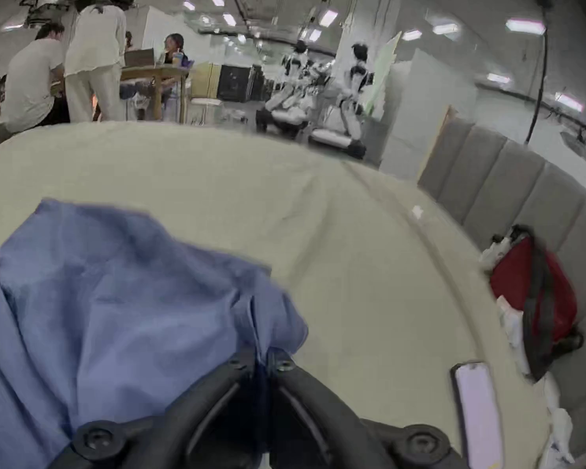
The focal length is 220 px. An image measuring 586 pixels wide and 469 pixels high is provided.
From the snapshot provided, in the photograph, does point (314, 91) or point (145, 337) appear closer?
point (145, 337)

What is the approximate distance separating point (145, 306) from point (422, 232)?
504 millimetres

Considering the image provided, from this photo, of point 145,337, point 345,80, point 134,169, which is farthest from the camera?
point 345,80

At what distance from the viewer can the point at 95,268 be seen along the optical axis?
0.442 feet

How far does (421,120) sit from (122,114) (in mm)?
3052

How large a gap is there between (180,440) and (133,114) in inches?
119.53

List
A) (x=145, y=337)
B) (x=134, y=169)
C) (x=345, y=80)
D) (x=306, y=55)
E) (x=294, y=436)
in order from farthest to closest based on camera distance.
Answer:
(x=306, y=55) > (x=345, y=80) > (x=134, y=169) > (x=145, y=337) > (x=294, y=436)

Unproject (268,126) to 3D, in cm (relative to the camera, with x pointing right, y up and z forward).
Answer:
(-32.6, 162.8, 311.5)

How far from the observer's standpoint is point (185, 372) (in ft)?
0.348

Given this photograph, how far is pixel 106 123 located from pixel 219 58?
6.941 meters

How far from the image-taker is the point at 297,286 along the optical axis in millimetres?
222

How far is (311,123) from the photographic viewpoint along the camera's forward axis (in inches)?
138.93

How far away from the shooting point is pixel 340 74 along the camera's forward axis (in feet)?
7.024

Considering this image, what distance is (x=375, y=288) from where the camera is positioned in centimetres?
25.5

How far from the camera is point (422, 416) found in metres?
0.136

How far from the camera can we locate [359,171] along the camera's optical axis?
68.0 cm

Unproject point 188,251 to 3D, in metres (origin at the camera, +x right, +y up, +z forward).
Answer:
(-0.090, -0.014, 0.177)

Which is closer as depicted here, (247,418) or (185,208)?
(247,418)

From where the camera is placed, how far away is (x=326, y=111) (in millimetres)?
3169

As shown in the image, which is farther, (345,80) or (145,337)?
(345,80)

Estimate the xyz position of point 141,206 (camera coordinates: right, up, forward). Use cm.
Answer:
(-19.7, 4.0, 24.9)

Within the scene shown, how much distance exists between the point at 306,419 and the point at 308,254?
0.712 ft

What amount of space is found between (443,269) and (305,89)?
339.6cm
